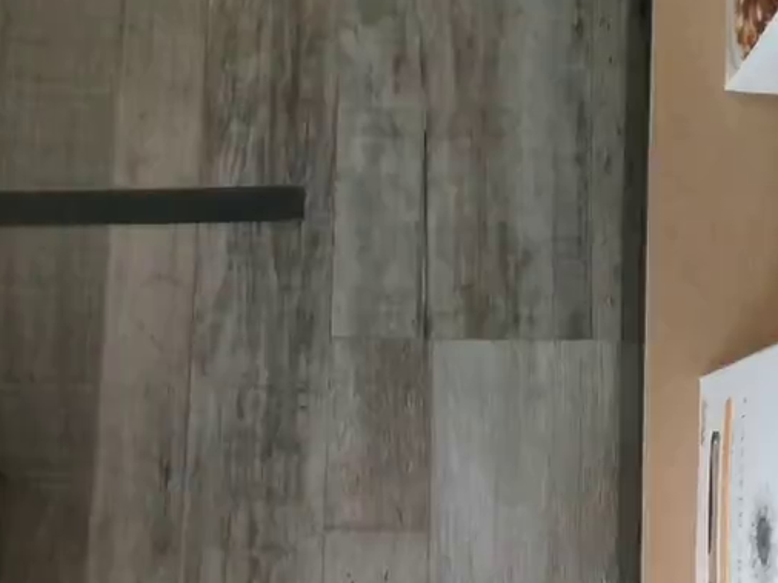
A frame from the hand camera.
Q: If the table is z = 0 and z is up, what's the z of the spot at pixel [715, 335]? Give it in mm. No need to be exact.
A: It's 0 millimetres up.
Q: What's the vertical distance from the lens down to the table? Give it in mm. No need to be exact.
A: The camera is at 403 millimetres.
